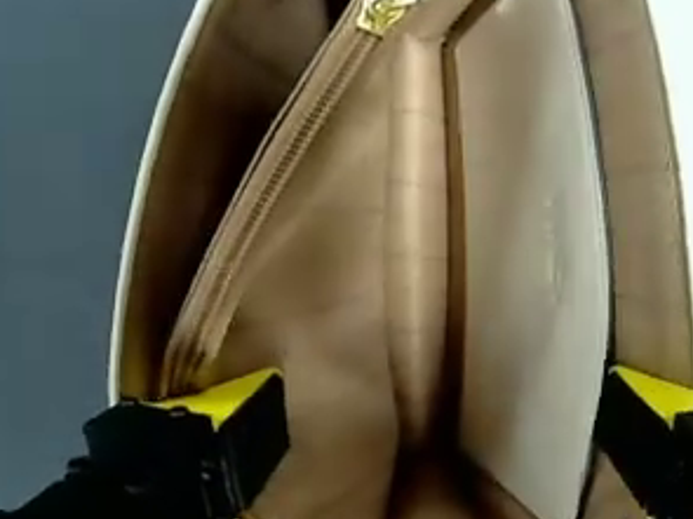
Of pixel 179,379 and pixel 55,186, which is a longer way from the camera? pixel 55,186
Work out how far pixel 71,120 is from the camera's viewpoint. 6.6 inches
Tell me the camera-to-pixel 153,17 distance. 6.7 inches
